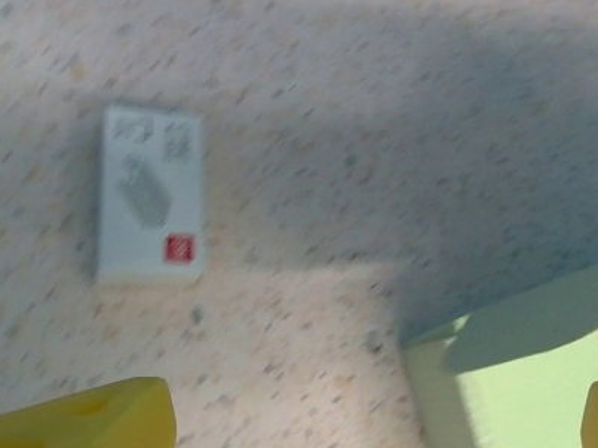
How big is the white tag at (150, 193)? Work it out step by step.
Actual span ≈ 5.5 cm
Edges: (150, 110), (150, 281)
Span in the image = 281 − 110 = 171 px
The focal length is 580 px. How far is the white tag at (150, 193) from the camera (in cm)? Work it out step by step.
Distance = focal length × actual span / span in the image = 580 × 5.5 / 171 = 18.7 cm
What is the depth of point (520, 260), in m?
0.256
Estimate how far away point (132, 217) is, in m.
0.173
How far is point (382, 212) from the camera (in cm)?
23.2
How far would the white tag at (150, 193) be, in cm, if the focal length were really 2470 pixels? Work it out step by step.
Distance = focal length × actual span / span in the image = 2470 × 5.5 / 171 = 79.4 cm
